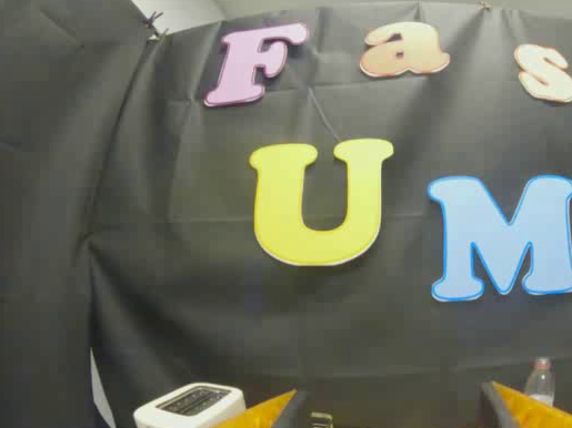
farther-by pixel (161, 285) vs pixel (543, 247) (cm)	22.9
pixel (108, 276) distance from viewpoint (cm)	89.8
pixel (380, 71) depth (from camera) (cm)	90.0
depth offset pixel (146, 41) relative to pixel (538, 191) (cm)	60.6
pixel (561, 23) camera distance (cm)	78.1
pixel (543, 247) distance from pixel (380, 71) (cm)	68.5
